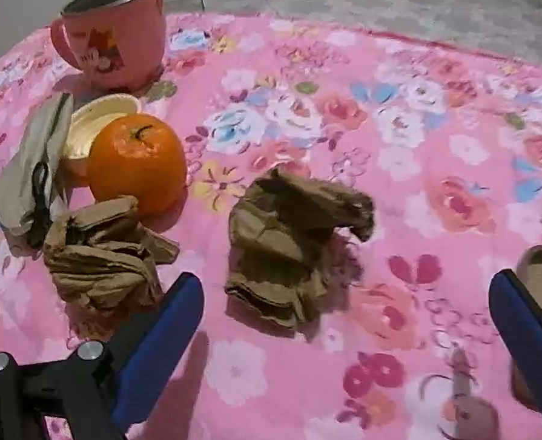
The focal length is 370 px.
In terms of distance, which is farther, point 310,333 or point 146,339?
point 310,333

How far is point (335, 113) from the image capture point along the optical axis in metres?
0.216

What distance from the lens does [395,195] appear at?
0.175 m

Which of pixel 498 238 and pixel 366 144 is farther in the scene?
pixel 366 144

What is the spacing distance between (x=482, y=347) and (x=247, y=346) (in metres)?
0.091

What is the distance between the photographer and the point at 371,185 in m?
0.180

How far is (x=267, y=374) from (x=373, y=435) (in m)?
0.044

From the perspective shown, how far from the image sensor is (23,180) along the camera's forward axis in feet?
0.534

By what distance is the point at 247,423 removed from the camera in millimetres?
120

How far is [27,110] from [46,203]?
5.99 inches

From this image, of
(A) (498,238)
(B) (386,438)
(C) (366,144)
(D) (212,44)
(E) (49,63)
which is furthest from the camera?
(E) (49,63)

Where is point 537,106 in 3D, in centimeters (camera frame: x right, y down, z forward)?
(18.6, -7.6, 20.5)

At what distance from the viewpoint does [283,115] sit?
0.218m

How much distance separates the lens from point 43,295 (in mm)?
155

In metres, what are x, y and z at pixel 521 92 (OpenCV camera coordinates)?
(0.181, -0.091, 0.217)

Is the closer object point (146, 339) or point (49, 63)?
point (146, 339)

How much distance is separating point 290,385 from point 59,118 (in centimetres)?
17.6

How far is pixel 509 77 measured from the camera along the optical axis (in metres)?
0.229

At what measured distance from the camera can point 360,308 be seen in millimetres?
142

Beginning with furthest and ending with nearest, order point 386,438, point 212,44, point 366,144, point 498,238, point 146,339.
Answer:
point 212,44 > point 366,144 > point 498,238 > point 386,438 > point 146,339

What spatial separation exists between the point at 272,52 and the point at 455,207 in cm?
17.9

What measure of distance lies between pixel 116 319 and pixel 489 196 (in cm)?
18.7

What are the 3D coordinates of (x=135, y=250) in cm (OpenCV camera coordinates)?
(-5.4, 1.3, 14.3)
